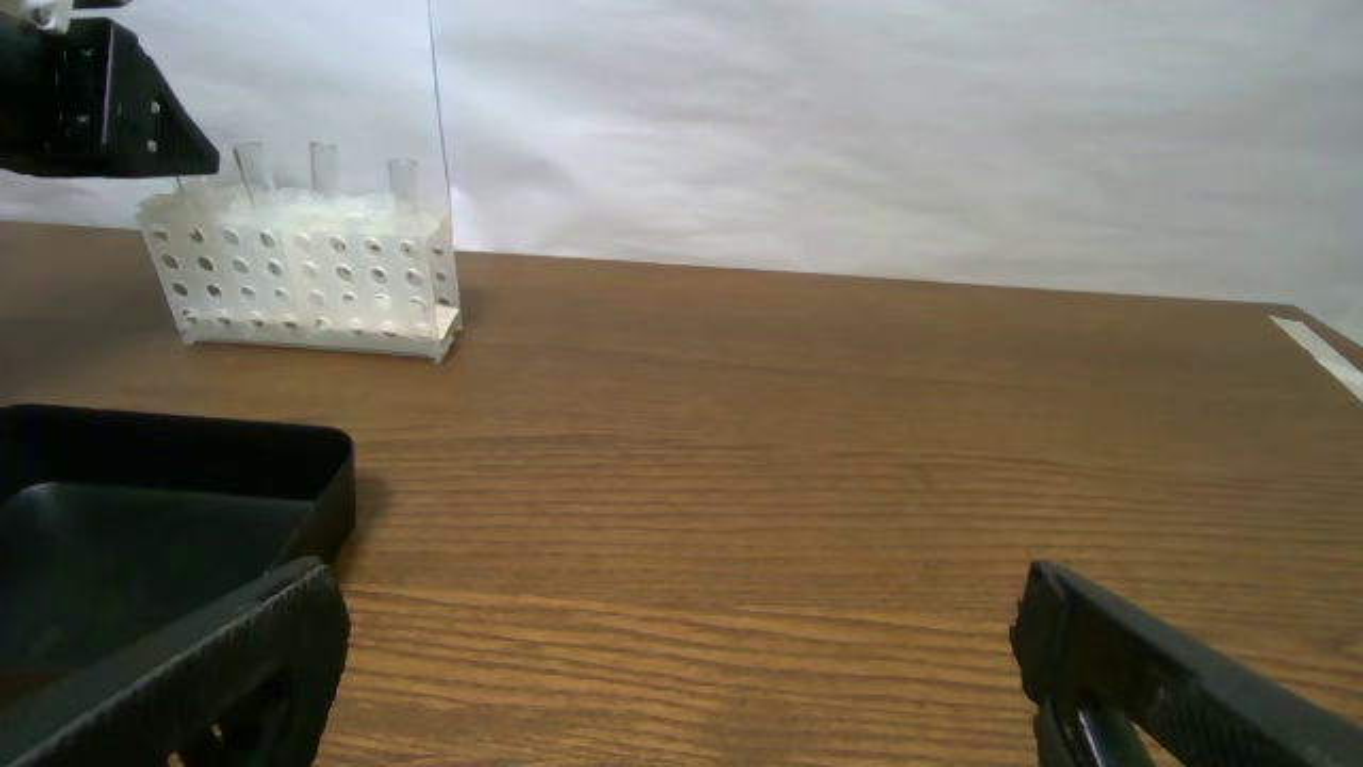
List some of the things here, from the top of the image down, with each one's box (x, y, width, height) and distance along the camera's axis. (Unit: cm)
- clear test tube: [309, 143, 30, 55], 56.9 cm
- white test tube rack: [136, 145, 326, 217], 43.1 cm
- clear test tube: [390, 158, 27, 55], 57.0 cm
- black plastic tray: [0, 405, 354, 300], 31.8 cm

